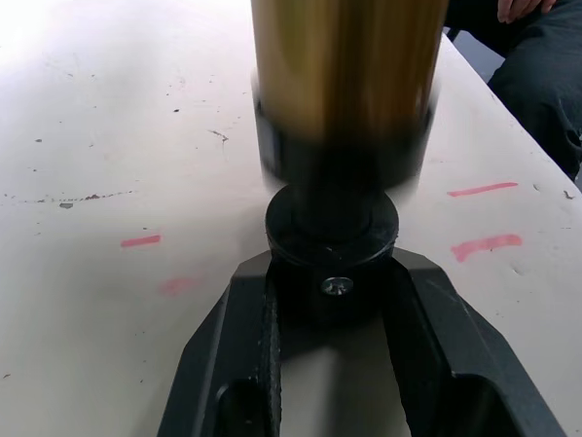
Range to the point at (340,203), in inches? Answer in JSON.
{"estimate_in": 2.8}

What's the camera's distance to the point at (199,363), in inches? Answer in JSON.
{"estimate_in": 2.5}

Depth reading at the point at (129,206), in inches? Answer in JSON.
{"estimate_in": 4.8}

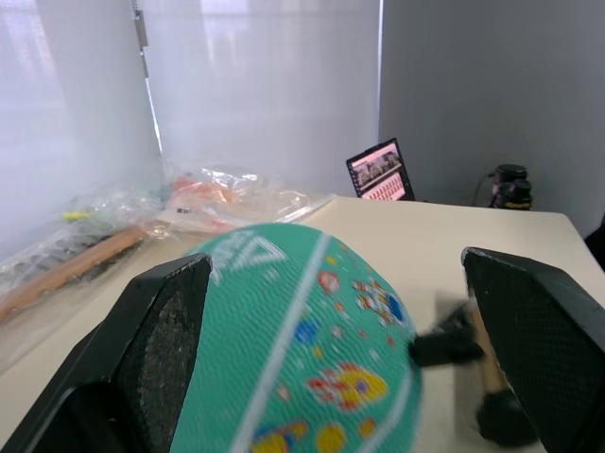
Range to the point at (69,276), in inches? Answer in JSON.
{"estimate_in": 17.8}

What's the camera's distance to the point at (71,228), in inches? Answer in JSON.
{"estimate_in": 23.2}

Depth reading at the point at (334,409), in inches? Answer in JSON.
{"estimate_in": 5.8}

